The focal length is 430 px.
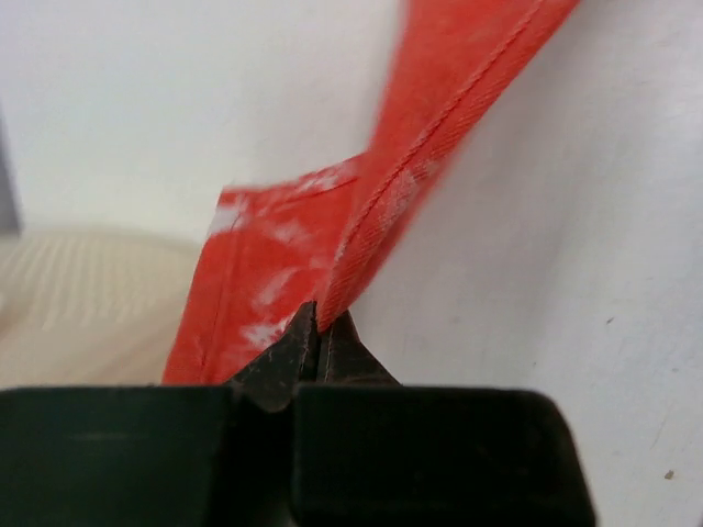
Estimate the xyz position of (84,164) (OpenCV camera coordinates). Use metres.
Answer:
(-0.193, -0.074, 0.312)

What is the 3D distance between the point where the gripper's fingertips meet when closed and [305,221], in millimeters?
111

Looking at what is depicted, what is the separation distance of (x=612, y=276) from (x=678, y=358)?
0.188 feet

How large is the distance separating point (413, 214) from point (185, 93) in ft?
0.531

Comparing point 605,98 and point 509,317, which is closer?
point 605,98

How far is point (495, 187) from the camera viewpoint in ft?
0.735

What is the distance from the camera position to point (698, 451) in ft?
0.770

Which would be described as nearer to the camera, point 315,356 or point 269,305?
point 315,356

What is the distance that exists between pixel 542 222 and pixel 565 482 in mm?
214

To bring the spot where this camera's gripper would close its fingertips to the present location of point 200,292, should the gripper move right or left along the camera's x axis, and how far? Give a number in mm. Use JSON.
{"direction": "left", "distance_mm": 82}

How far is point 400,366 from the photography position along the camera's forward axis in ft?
0.915

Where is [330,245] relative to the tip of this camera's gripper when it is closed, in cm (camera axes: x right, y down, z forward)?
(-0.3, -2.7, 9.2)

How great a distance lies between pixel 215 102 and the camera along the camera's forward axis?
262 millimetres

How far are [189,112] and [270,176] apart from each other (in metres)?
0.068

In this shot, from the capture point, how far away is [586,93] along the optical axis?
0.648 ft

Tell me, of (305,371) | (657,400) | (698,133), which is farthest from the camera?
(657,400)

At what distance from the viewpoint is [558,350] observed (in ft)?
0.791

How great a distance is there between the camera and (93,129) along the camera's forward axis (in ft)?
0.981

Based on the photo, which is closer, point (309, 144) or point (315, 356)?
point (315, 356)

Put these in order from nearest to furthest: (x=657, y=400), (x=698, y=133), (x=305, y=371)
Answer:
1. (x=305, y=371)
2. (x=698, y=133)
3. (x=657, y=400)

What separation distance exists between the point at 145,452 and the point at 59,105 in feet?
1.165

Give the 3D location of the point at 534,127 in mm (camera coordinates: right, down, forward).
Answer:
(92, -67, 209)

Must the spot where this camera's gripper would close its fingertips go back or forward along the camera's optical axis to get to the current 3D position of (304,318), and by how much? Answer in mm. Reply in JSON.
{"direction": "back", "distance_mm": 24}

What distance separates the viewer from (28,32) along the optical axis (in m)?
0.290

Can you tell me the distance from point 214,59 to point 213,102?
24 millimetres

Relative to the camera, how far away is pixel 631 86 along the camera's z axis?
0.627ft

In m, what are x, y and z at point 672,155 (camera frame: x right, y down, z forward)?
(0.150, -0.050, 0.194)
